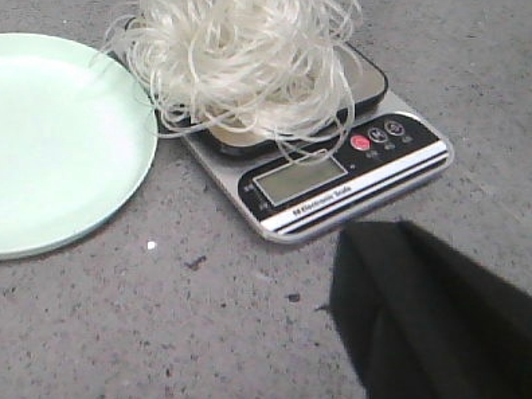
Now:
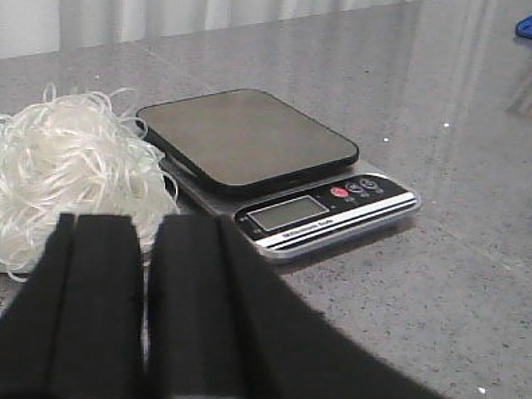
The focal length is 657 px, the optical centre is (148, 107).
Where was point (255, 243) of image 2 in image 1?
[261, 225]
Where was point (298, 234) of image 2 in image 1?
[311, 209]
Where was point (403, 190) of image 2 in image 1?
[434, 137]
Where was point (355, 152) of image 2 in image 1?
[384, 86]
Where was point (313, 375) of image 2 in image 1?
on the gripper
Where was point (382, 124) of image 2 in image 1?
[412, 15]
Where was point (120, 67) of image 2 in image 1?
out of view
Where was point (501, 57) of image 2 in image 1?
out of view
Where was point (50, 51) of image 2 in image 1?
out of view
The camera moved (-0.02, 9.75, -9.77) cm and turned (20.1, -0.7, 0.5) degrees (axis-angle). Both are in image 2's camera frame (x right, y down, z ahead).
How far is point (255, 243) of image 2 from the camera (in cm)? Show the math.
In image 1: (261, 225)
Lens distortion: small
With the camera's turn undone = (261, 225) rotated by (-20.1, 0.7, -0.5) degrees = (288, 490)
Disparity in y = 490 − 243 = 247 px
Pixels from centre = 490 − 107 = 383 px
Depth = (focal length × move down − pixels from centre × move ahead) ÷ disparity = (657 × 9.75 − 383 × (-9.77)) ÷ 247 = (6405.75 − (-3741.91)) ÷ 247 = 10147.66 ÷ 247 = 41.1 cm
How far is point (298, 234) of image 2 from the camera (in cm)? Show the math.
In image 1: (311, 209)
Lens distortion: small
With the camera's turn undone = (311, 209) rotated by (-20.1, 0.7, -0.5) degrees = (343, 469)
Disparity in y = 469 − 234 = 235 px
Pixels from centre = 469 − 107 = 362 px
Depth = (focal length × move down − pixels from centre × move ahead) ÷ disparity = (657 × 9.75 − 362 × (-9.77)) ÷ 235 = (6405.75 − (-3536.74)) ÷ 235 = 9942.49 ÷ 235 = 42.3 cm
